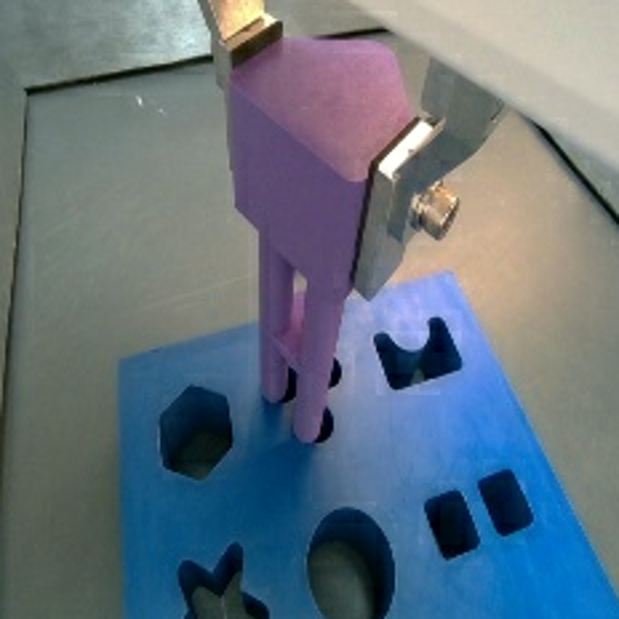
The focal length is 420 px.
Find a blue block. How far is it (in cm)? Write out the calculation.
Location: (430, 468)
Edges: (121, 452), (542, 452)
Size in pixels = 542 - 121 = 421 px
Physical size ~ 23.2 cm
Depth = focal length * physical size / size in pixels = 420 * 23.2 / 421 = 23.1 cm
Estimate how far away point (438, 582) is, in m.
0.20
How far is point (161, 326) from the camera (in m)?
0.32
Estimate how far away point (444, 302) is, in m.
0.28
